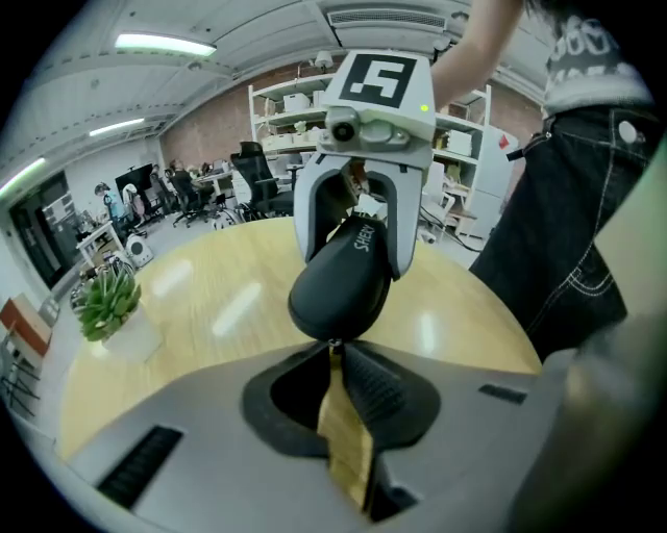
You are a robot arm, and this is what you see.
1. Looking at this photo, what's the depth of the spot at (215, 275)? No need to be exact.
18 centimeters
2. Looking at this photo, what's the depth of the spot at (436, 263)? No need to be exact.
19 centimeters
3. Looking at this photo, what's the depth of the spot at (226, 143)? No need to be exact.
230 centimeters
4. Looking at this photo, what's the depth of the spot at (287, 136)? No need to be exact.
167 centimeters
